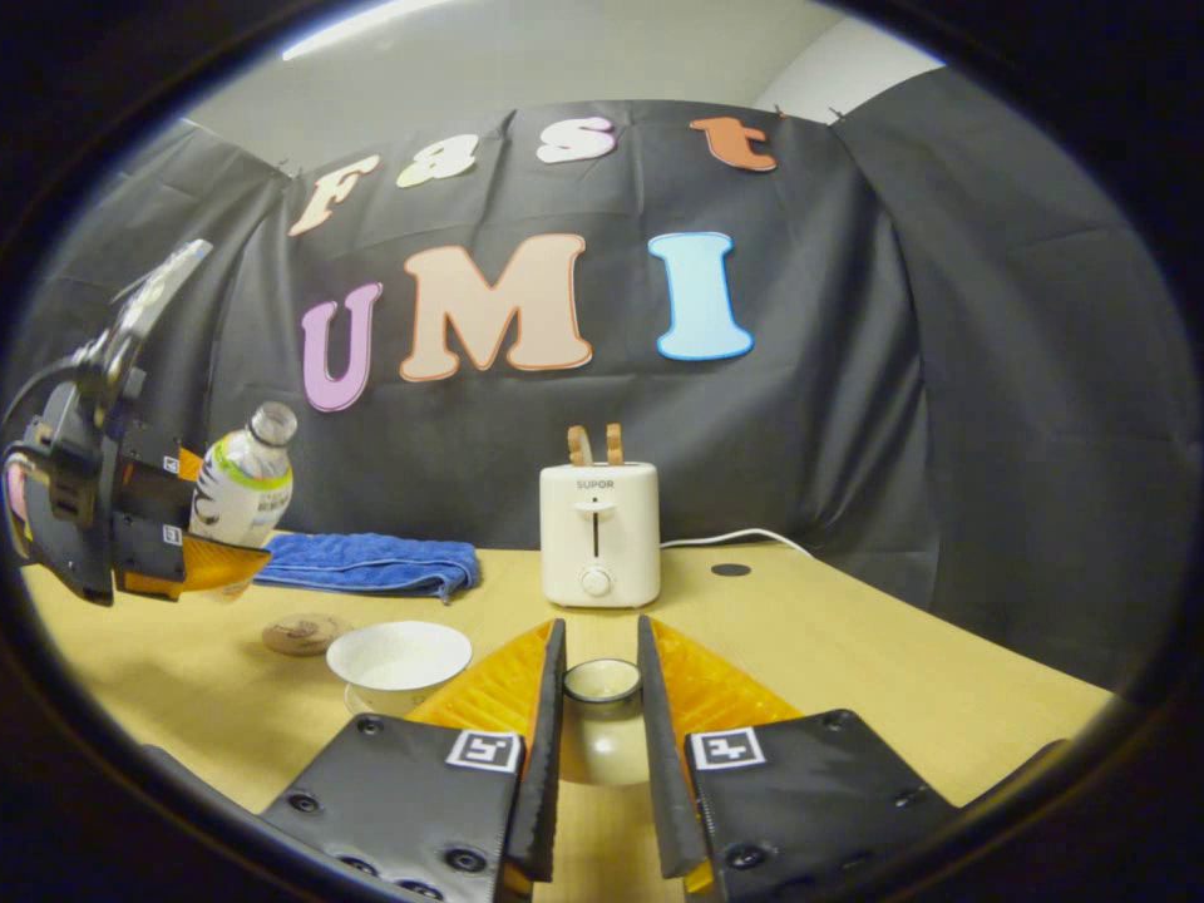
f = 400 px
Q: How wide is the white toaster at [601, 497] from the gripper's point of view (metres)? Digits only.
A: 0.126
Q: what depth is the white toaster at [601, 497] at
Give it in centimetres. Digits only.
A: 40.3
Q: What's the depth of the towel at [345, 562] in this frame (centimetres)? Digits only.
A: 43.4
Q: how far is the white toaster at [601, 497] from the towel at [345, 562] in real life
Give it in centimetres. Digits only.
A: 35.6
